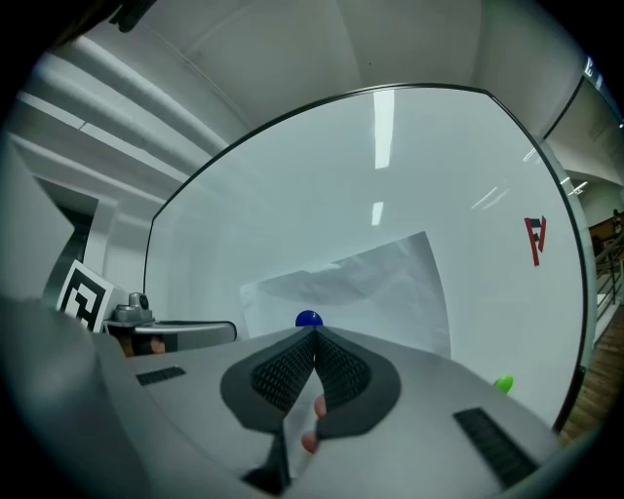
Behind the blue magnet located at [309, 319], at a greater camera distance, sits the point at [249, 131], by 1.214 meters.
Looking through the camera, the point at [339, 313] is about 0.134 meters away.
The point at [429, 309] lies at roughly 0.107 meters from the camera.
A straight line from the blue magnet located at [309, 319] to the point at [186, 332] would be 0.119 meters long.
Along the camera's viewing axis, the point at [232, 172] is 0.253 meters out.
